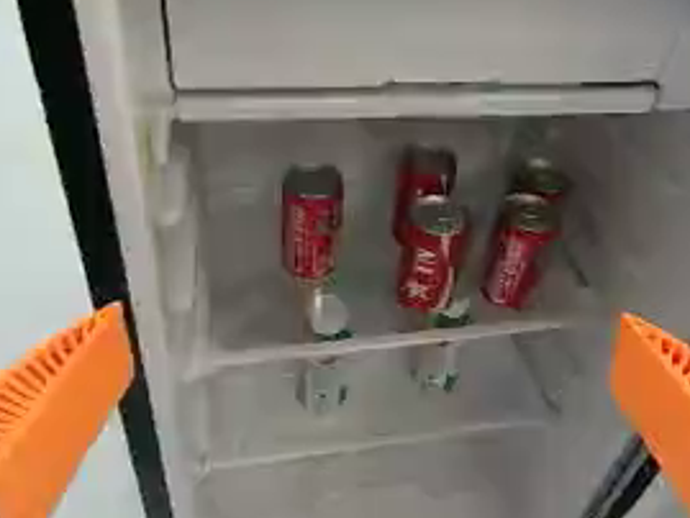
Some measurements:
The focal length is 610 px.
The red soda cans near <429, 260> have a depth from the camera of 21 in.
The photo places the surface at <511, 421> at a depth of 28 in.
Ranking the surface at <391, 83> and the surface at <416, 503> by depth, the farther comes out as the surface at <416, 503>.
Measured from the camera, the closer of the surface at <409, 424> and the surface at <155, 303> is the surface at <155, 303>.
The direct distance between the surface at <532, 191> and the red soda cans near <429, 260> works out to 5 in.
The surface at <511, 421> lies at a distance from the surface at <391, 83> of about 18 in.
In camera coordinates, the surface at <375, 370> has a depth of 28 in.
